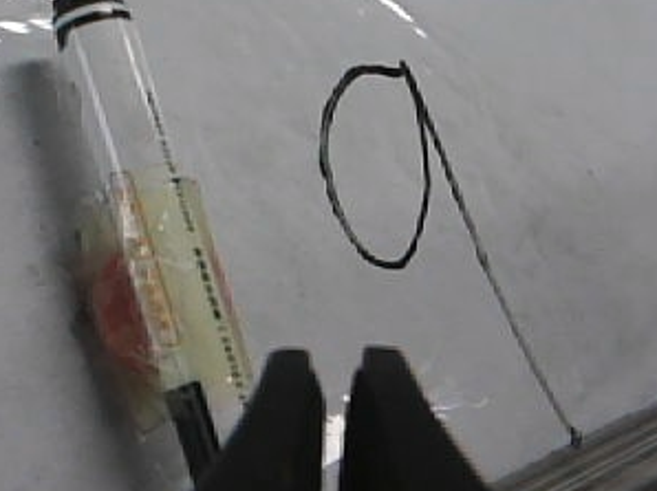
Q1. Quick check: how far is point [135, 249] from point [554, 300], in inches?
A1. About 5.6 in apart.

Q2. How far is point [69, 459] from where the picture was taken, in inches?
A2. Roughly 8.3 in.

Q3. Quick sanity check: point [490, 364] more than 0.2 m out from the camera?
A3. Yes

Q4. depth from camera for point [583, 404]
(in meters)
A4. Somewhere near 0.299 m.

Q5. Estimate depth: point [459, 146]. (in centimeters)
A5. About 29.6 cm.

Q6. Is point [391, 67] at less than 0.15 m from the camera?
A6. No

